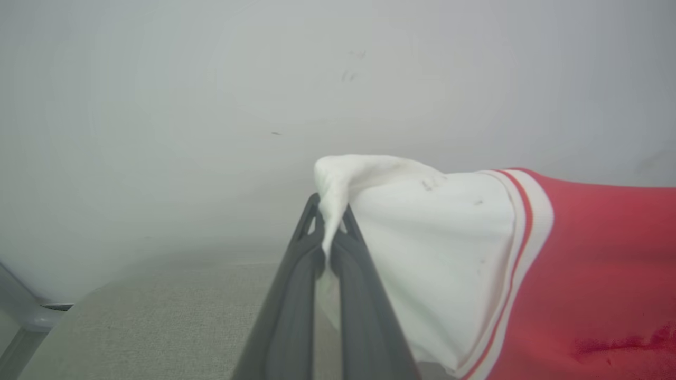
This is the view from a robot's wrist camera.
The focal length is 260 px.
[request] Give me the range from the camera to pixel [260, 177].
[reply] about 45.7 centimetres
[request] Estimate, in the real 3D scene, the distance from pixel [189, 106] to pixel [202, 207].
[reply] about 19.7 centimetres
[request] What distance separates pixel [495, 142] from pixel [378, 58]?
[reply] about 24.7 centimetres
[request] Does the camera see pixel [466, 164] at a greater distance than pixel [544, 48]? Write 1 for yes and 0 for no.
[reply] 1
